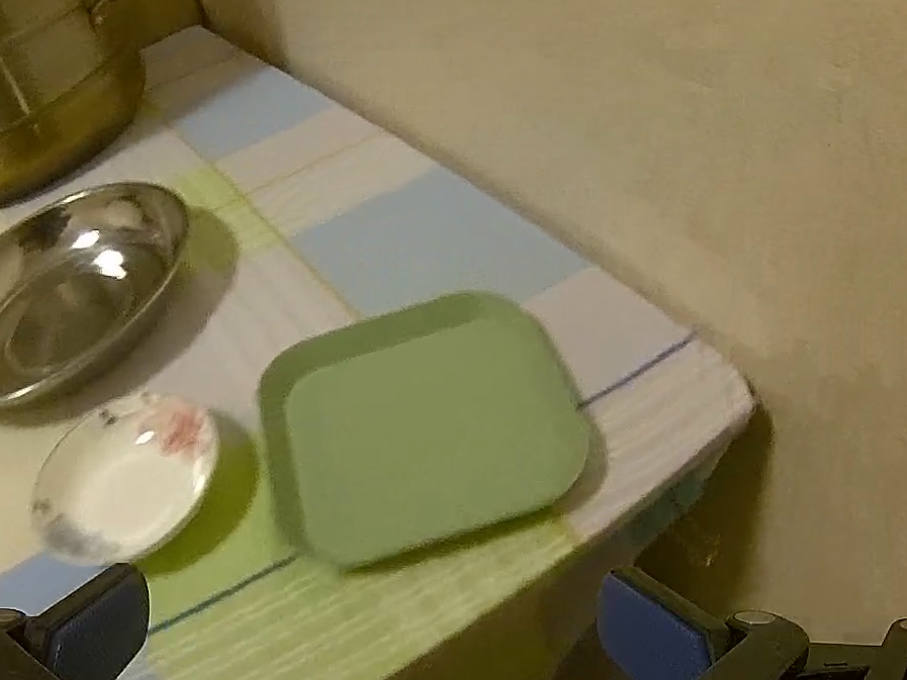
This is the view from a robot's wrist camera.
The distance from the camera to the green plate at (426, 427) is 0.363 meters.
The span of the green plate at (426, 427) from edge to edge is 0.151 meters.
